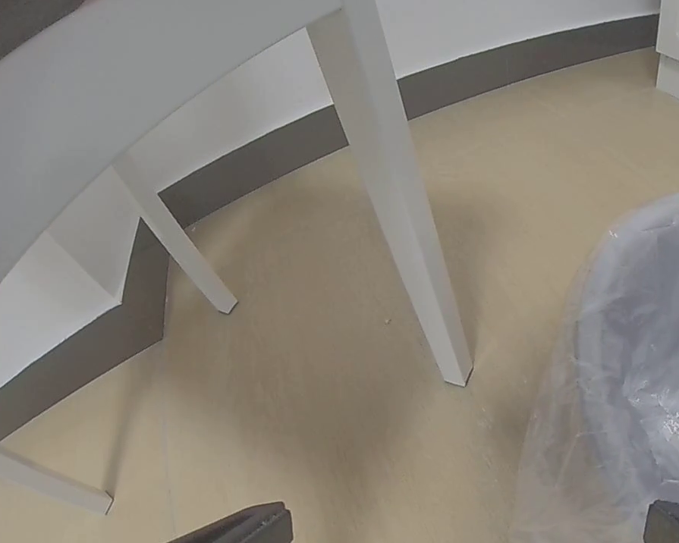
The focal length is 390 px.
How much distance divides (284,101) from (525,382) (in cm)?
64.8

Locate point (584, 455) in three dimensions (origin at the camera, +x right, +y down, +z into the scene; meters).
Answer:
(0.079, 0.062, 0.104)

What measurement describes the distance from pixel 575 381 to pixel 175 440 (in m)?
0.51

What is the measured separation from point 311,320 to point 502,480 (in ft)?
1.03

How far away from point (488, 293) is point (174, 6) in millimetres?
427

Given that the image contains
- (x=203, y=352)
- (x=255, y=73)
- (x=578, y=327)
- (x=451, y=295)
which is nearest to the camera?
(x=578, y=327)

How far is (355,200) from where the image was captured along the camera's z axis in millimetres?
676

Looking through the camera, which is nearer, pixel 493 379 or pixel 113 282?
pixel 493 379

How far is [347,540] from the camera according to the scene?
0.33 m

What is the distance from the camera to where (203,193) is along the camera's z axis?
80.3 centimetres

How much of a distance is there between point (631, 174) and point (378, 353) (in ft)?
1.55

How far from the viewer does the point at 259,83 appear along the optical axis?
0.71 metres

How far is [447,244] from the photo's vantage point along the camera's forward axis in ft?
1.73

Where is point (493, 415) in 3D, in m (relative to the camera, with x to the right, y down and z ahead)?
(0.146, 0.141, 0.347)

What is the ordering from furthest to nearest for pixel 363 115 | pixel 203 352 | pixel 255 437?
pixel 203 352, pixel 255 437, pixel 363 115

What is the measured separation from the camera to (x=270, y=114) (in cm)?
74.7

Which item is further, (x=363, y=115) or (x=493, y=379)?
(x=493, y=379)

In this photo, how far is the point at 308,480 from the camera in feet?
1.25

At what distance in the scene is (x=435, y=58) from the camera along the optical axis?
737 millimetres

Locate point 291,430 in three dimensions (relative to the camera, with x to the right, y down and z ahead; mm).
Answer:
(-59, 174, 429)

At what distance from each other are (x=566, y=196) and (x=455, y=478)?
16.81 inches

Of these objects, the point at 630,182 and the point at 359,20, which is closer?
the point at 359,20

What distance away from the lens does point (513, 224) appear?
19.97 inches
